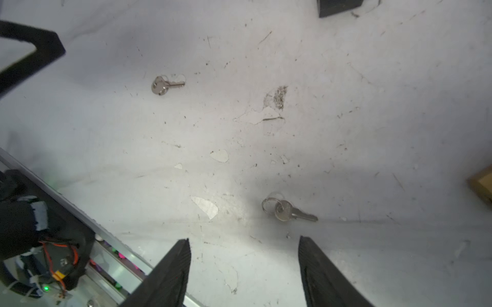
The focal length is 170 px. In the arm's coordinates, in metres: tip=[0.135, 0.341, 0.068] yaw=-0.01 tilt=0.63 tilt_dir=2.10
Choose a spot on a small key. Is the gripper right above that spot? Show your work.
Small key: pixel (287, 212)
Spot straight below the gripper: (263, 217)
Gap right in the picture ≈ 0.020 m
Gap up in the picture ≈ 0.005 m
Picture right, in the arm's axes = (cos(yaw), sin(yaw)) = (cos(-0.01), sin(-0.01)) = (1.000, -0.010)
Picture up, in the arm's axes = (-sin(yaw), cos(yaw)) = (0.010, 1.000)
Move = gap right * picture right + gap up * picture up = 0.020 * (1.000, -0.010) + 0.005 * (0.010, 1.000) = (0.020, 0.005) m
Target = tip + move = (0.135, 0.341) + (0.020, 0.005) = (0.155, 0.346) m
Distance to move = sqrt(0.020^2 + 0.005^2) = 0.021 m
Lined up (within 0.02 m)? 0.021 >= 0.02, so no
